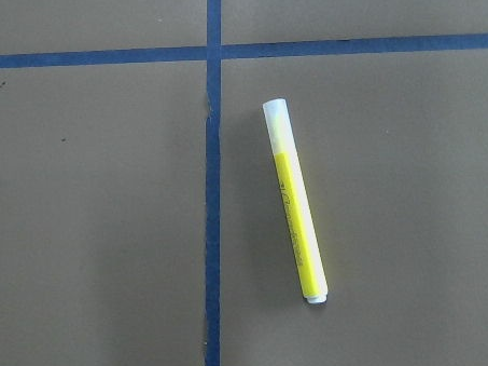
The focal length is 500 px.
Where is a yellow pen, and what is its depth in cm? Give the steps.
Position in the image: (296, 203)
Endpoints: (273, 100), (317, 303)
Apparent size = √((317 - 273)² + (303 - 100)²) = 208 px
Actual size ≈ 13.3 cm
Depth = focal length × actual size / apparent size = 500 × 13.3 / 208 = 32.0 cm
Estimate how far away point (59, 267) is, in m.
0.353
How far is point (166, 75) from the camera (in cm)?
35.5
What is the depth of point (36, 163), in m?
0.364
